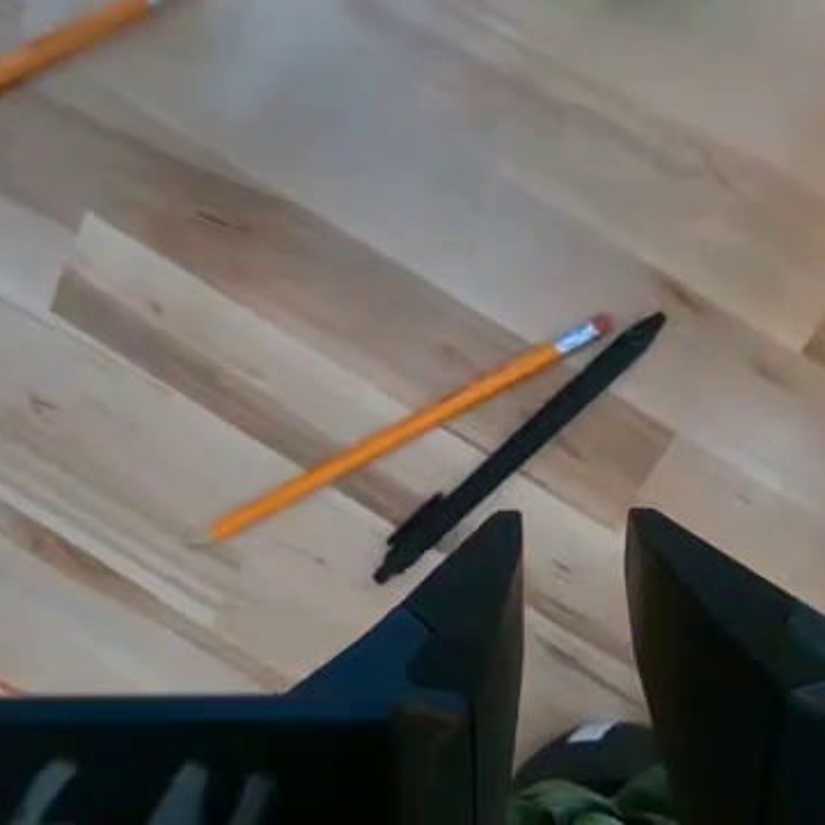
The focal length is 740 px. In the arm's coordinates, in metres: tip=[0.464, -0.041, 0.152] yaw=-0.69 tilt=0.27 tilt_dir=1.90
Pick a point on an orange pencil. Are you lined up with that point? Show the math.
Orange pencil: at (592, 331)
Going straight down, the gripper lands at: (646, 376)
Offset right in the image ≈ -0.018 m
Offset up in the image ≈ 0.015 m
Image right, in the arm's axes = (cos(yaw), sin(yaw)) = (cos(-0.69), sin(-0.69)) = (0.771, -0.637)
Image up, in the arm's axes = (-sin(yaw), cos(yaw)) = (0.637, 0.771)
Move = offset right · image right + offset up · image up = -0.018 · (0.771, -0.637) + 0.015 · (0.637, 0.771) = (-0.004, 0.023) m
Target = tip + move = (0.464, -0.041) + (-0.004, 0.023) = (0.460, -0.018) m
Length of the move = √((-0.004)² + 0.023²) = 0.023 m
Lined up (within 0.02 m)? 0.023 ≥ 0.02, so no
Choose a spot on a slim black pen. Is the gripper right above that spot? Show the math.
Slim black pen: at (443, 512)
Going straight down, the gripper lands at: (646, 376)
Offset right in the image ≈ -0.072 m
Offset up in the image ≈ -0.054 m
Image right, in the arm's axes = (cos(yaw), sin(yaw)) = (cos(-0.69), sin(-0.69)) = (0.771, -0.637)
Image up, in the arm's axes = (-sin(yaw), cos(yaw)) = (0.637, 0.771)
Move = offset right · image right + offset up · image up = -0.072 · (0.771, -0.637) + (-0.054) · (0.637, 0.771) = (-0.090, 0.004) m
Target = tip + move = (0.464, -0.041) + (-0.090, 0.004) = (0.374, -0.037) m
Length of the move = √((-0.090)² + 0.004²) = 0.090 m
Lined up (within 0.02 m)? 0.090 ≥ 0.02, so no
